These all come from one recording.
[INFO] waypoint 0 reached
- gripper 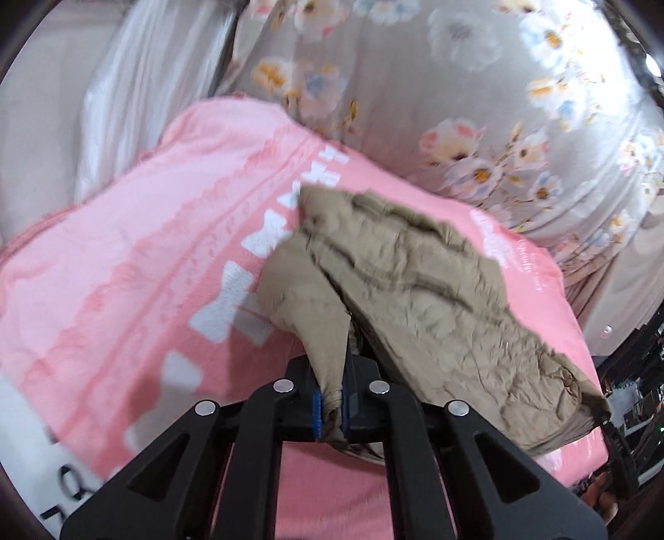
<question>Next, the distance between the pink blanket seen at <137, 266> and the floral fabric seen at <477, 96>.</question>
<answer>That's roughly 33.3 in.</answer>
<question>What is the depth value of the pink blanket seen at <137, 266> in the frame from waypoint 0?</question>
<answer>10.3 in.</answer>
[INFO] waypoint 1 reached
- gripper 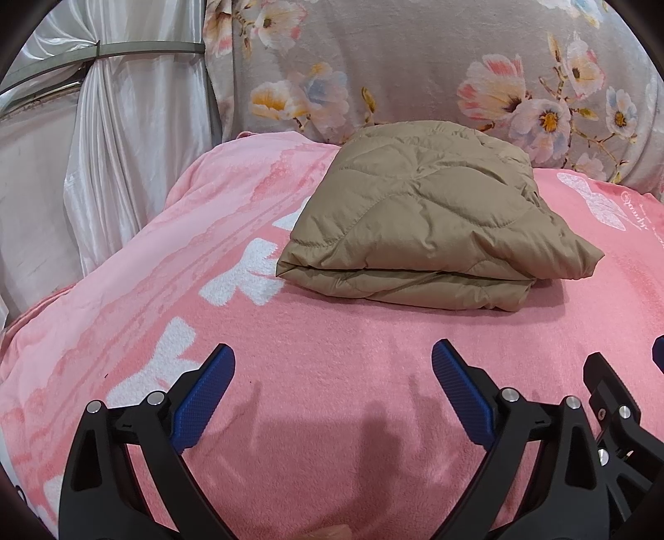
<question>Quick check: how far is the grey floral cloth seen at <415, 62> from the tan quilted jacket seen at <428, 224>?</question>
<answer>19.6 in or so.</answer>
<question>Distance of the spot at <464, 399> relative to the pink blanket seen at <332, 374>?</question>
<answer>Roughly 3.8 in in a straight line.</answer>
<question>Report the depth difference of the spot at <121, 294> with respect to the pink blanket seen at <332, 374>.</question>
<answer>Around 3.7 in deeper.</answer>
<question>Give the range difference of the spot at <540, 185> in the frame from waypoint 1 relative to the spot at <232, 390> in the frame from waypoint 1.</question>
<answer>I'd say 9.0 in.</answer>
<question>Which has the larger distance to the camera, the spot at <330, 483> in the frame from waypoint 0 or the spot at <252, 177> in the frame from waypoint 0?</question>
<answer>The spot at <252, 177> in the frame from waypoint 0, by depth.</answer>
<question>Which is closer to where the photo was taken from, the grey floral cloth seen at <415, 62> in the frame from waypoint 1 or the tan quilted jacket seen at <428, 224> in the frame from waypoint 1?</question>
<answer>It's the tan quilted jacket.</answer>
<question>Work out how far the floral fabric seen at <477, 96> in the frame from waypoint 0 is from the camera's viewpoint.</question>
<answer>Roughly 19.7 in from the viewpoint.</answer>
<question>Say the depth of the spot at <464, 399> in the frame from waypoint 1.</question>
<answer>2.9 in or so.</answer>
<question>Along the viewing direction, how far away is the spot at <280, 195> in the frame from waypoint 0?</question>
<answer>Roughly 19.0 in.</answer>
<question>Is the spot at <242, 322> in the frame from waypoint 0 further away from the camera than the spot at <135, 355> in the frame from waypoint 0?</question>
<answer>Yes</answer>
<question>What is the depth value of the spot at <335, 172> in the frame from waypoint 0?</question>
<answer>25.4 in from the camera.</answer>
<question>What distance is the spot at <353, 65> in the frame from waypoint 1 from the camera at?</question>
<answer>The spot at <353, 65> in the frame from waypoint 1 sits about 17.9 in away.</answer>
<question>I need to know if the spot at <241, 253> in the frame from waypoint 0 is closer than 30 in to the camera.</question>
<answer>Yes</answer>
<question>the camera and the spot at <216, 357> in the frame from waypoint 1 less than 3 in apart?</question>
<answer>No</answer>
